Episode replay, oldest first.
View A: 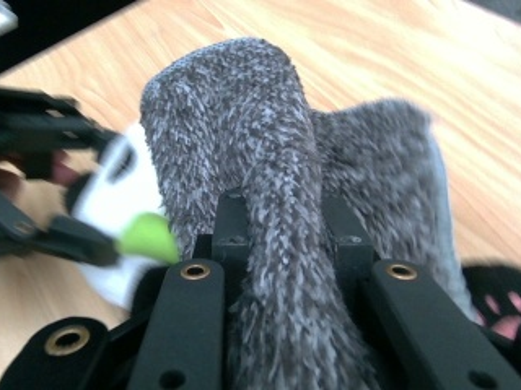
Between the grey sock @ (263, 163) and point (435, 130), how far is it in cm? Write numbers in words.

twenty-three centimetres

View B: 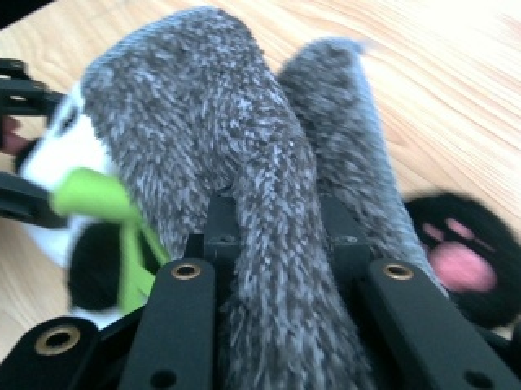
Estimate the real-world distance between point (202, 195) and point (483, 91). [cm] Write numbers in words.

twenty-six centimetres

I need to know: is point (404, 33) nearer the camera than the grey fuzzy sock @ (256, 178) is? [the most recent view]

no

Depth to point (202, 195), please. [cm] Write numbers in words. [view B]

ten centimetres

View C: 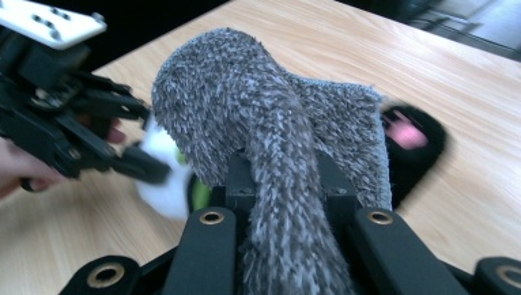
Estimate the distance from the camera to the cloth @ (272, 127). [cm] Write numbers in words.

nine centimetres

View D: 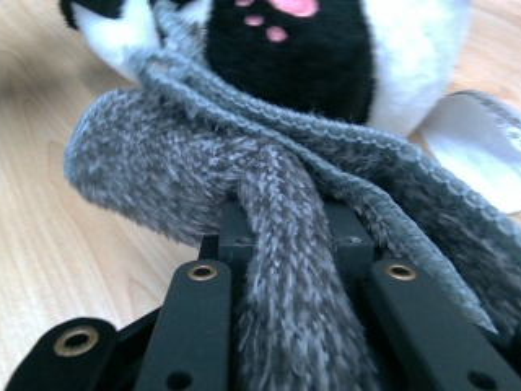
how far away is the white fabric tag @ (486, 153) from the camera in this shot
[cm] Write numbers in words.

eighteen centimetres

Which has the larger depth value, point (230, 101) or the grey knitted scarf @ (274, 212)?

point (230, 101)

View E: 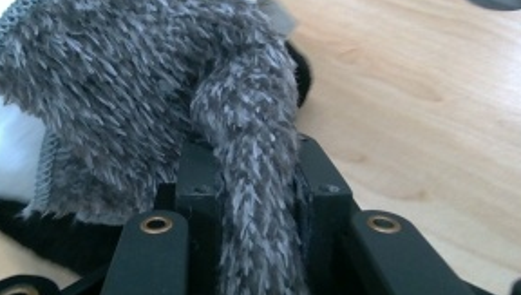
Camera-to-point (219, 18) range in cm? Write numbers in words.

nine centimetres

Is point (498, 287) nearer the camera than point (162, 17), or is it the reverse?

point (162, 17)

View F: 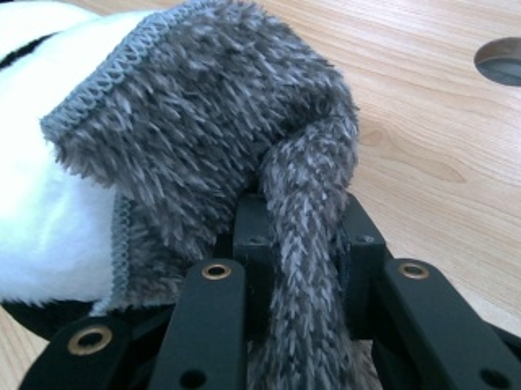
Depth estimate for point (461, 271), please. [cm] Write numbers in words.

seventeen centimetres

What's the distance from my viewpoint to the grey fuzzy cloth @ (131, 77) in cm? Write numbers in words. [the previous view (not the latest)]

ten centimetres

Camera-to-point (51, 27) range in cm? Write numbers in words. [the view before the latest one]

nine centimetres

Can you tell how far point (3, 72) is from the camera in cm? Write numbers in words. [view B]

twenty-one centimetres

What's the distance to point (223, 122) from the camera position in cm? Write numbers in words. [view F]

nine centimetres

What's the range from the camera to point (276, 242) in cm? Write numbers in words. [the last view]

eight centimetres

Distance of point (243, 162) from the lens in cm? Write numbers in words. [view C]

ten centimetres

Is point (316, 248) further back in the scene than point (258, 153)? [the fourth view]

no

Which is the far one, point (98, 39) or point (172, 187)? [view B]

point (98, 39)

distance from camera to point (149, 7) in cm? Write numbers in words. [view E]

nine centimetres

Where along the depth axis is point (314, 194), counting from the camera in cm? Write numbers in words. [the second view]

nine centimetres

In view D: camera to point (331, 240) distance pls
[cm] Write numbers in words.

eight centimetres

